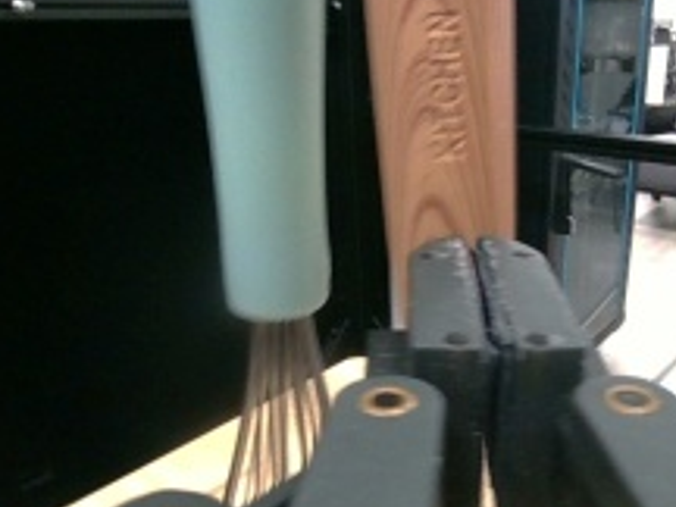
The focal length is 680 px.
closest to lens, point [555, 220] or point [48, 449]	Point [48, 449]
closest to lens, point [142, 486] or point [521, 223]	Point [142, 486]
closest to lens, point [521, 464] or point [211, 377]	Point [521, 464]
spatial distance point [555, 220] to point [142, 486]	1.24 metres
distance camera to point [57, 383]	1.22 metres
